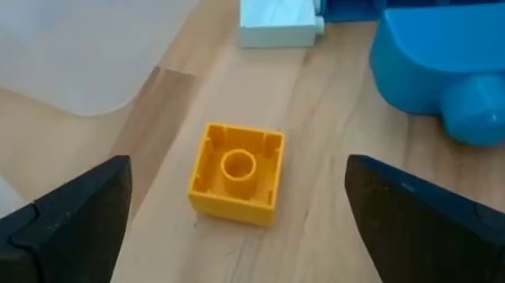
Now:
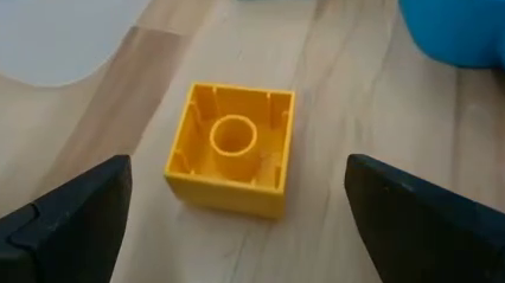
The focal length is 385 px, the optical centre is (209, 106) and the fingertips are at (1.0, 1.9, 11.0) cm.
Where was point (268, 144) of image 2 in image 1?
[263, 173]
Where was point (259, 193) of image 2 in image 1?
[256, 208]
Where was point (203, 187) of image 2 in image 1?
[215, 203]
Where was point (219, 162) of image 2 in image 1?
[228, 185]
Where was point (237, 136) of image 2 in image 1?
[241, 166]
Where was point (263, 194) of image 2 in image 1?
[259, 209]
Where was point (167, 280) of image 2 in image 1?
[186, 272]
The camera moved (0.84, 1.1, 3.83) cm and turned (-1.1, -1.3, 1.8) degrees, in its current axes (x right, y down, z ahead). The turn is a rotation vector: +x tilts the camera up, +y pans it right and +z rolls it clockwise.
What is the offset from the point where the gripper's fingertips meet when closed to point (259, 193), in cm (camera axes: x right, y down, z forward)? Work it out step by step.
Match in image 1: (256, 208)
Lens distortion: small
With the camera's turn undone = (256, 208) rotated by (1.1, 1.3, -1.8) degrees = (268, 199)
Parallax in x = 268 - 259 = 9 px, too small to triangulate
Depth ~ 9.8 cm
Right of the camera = (x - centre x) * depth / focal length = (259 - 209) * 9.8 / 385 = 1.3 cm
Down from the camera = (y - centre y) * depth / focal length = (193 - 106) * 9.8 / 385 = 2.2 cm
From the fingertips = (right, down, depth) - fingertips = (1.3, 2.2, 9.8) - (1.0, 1.9, 11.0) = (0.3, 0.3, -1.2) cm
If I closed now, would that point be between the fingertips? yes
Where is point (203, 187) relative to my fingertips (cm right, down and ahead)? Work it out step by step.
Match in image 1: (215, 203)
Lens distortion: small
With the camera's turn undone = (215, 203) rotated by (1.1, 1.3, -1.8) degrees = (227, 195)
Parallax in x = 227 - 203 = 24 px
Pixels from centre = 227 - 209 = 18 px
Depth = (focal length * move right - pixels from centre * move ahead) / parallax = (385 * 0.84 - 18 * 3.83) / 24 = (323.4 - 68.94) / 24 = 254.46 / 24 = 10.6 cm
Right of the camera = (x - centre x) * depth / focal length = (203 - 209) * 10.6 / 385 = -0.2 cm
Down from the camera = (y - centre y) * depth / focal length = (187 - 106) * 10.6 / 385 = 2.2 cm
From the fingertips = (right, down, depth) - fingertips = (-0.2, 2.2, 10.6) - (1.0, 1.9, 11.0) = (-1.2, 0.3, -0.4) cm
If I closed now, would that point be between the fingertips? yes
